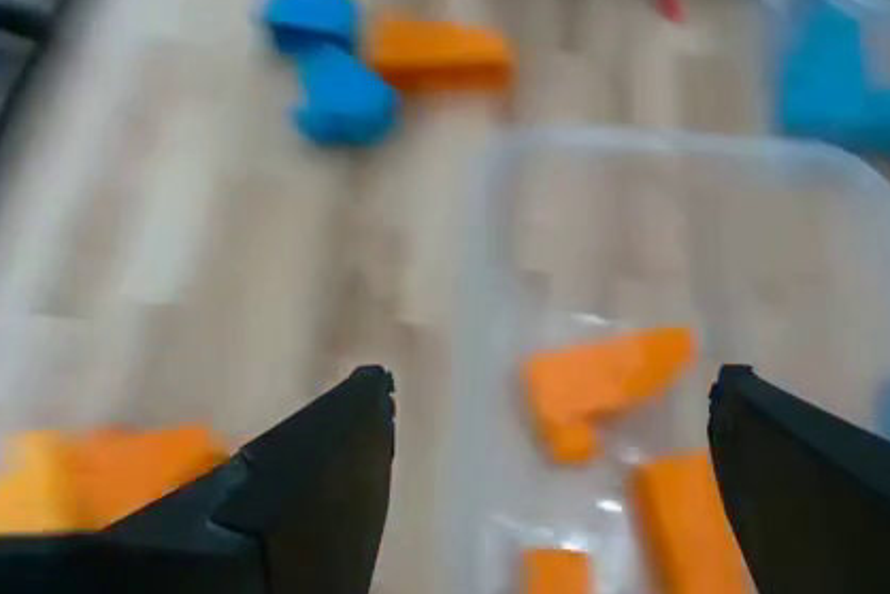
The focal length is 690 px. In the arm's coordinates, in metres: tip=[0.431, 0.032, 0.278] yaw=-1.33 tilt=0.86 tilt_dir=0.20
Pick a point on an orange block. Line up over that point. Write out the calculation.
Orange block: pixel (554, 567)
Where the gripper would land: (486, 580)
Gap right in the picture ≈ 0.033 m
Gap up in the picture ≈ 0.004 m
Picture right, in the arm's axes = (cos(yaw), sin(yaw)) = (cos(-1.33), sin(-1.33)) = (0.238, -0.971)
Picture up, in the arm's axes = (-sin(yaw), cos(yaw)) = (0.971, 0.238)
Move = gap right × picture right + gap up × picture up = 0.033 × (0.238, -0.971) + 0.004 × (0.971, 0.238) = (0.012, -0.031) m
Goal = tip + move = (0.431, 0.032) + (0.012, -0.031) = (0.443, 0.001) m
Length of the move = √(0.012² + (-0.031)²) = 0.033 m
Lined up before the move (within 0.02 m)? 0.033 ≥ 0.02, so no
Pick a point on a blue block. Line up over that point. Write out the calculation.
Blue block: pixel (307, 11)
Where the gripper would land: (486, 580)
Gap right in the picture ≈ -0.130 m
Gap up in the picture ≈ 0.359 m
Picture right, in the arm's axes = (cos(yaw), sin(yaw)) = (cos(-1.33), sin(-1.33)) = (0.238, -0.971)
Picture up, in the arm's axes = (-sin(yaw), cos(yaw)) = (0.971, 0.238)
Move = gap right × picture right + gap up × picture up = -0.130 × (0.238, -0.971) + 0.359 × (0.971, 0.238) = (0.318, 0.212) m
Goal = tip + move = (0.431, 0.032) + (0.318, 0.212) = (0.749, 0.244) m
Length of the move = √(0.318² + 0.212²) = 0.382 m
Lined up before the move (within 0.02 m)? 0.382 ≥ 0.02, so no
